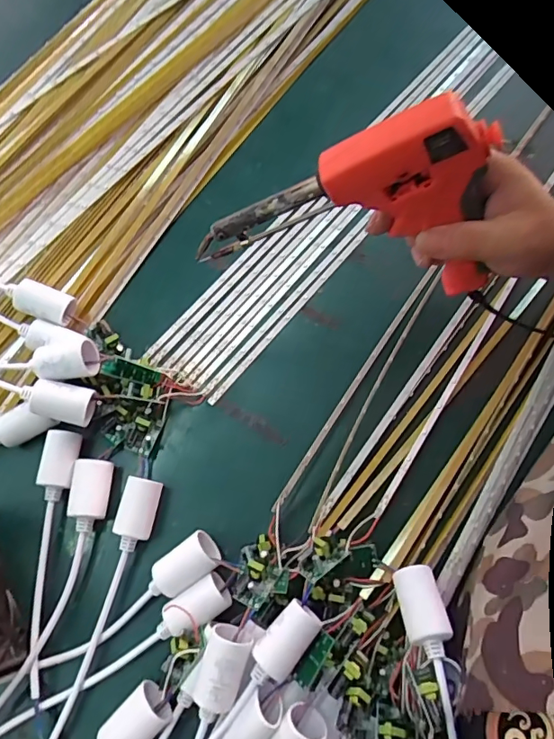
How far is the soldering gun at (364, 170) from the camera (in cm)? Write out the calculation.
Edge pixels: (221, 218), (483, 216)
True size ≈ 16.4 cm
Size in pixels = √((483 - 221)² + (218 - 216)²) = 262 px
Focal length ≈ 500 px
Depth = focal length × true size / size in pixels = 500 × 16.4 / 262 = 31.3 cm
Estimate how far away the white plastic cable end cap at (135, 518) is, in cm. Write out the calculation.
Edge pixels: (145, 479), (126, 551)
True size ≈ 5.8 cm
Size in pixels = √((145 - 126)² + (551 - 479)²) = 74 px
Depth = focal length × true size / size in pixels = 500 × 5.8 / 74 = 39.2 cm
